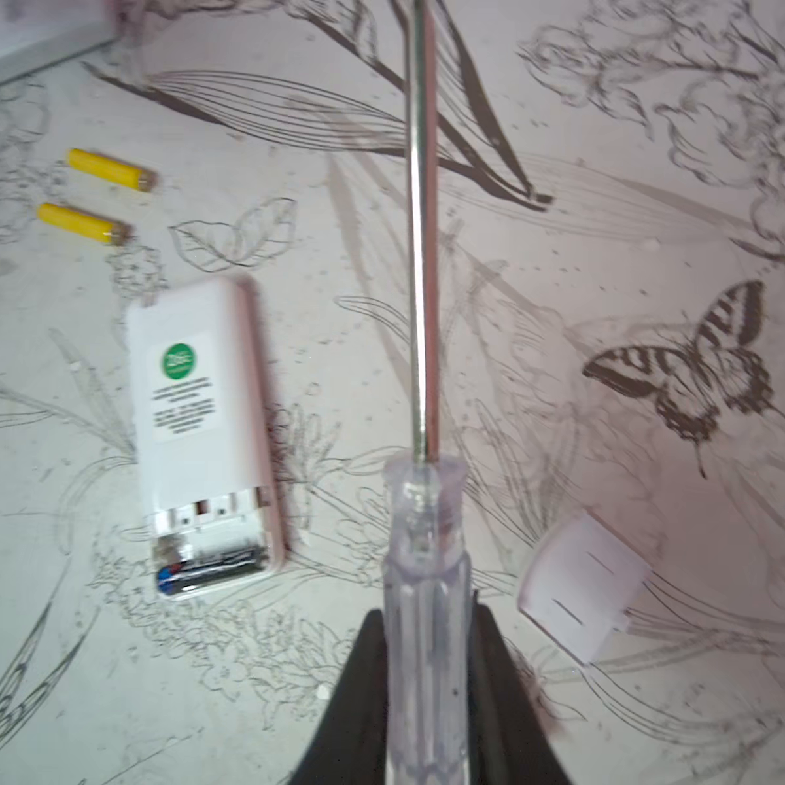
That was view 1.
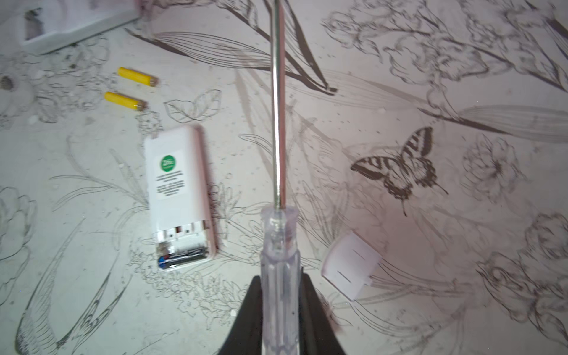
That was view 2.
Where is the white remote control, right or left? left
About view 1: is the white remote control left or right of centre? left
